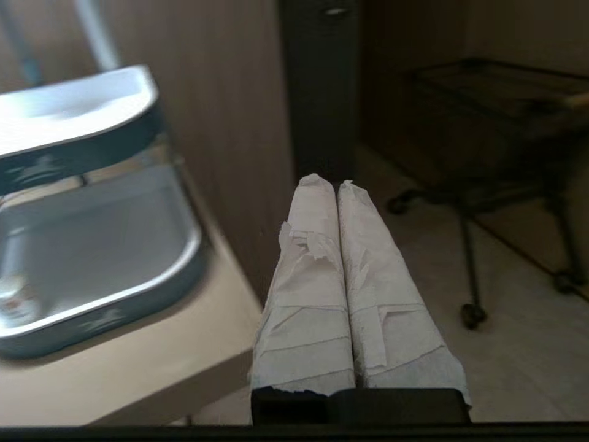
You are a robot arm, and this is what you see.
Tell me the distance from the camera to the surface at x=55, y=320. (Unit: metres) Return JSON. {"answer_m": 0.54}
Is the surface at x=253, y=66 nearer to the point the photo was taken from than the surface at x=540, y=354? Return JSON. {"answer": true}
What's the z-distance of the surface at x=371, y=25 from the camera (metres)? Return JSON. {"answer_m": 2.20}
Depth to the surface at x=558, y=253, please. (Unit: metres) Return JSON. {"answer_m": 1.64}
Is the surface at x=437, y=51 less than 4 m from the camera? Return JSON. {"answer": true}
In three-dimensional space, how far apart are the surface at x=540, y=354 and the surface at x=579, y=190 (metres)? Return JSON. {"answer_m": 0.63}
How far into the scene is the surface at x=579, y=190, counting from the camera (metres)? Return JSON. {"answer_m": 1.48}
